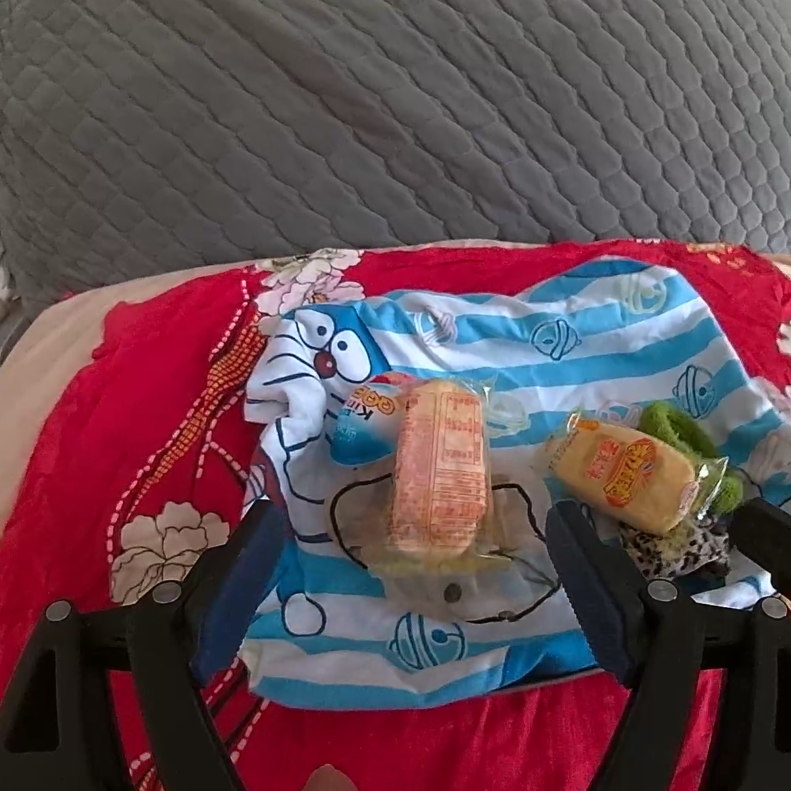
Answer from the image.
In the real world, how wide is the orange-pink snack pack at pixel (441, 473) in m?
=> 0.039 m.
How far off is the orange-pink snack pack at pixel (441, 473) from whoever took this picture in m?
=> 0.168 m.
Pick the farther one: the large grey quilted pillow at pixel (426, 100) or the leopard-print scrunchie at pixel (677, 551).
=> The large grey quilted pillow.
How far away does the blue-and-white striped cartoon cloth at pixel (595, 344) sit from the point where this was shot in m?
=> 0.274 m.
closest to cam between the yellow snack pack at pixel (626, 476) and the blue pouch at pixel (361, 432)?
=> The yellow snack pack.
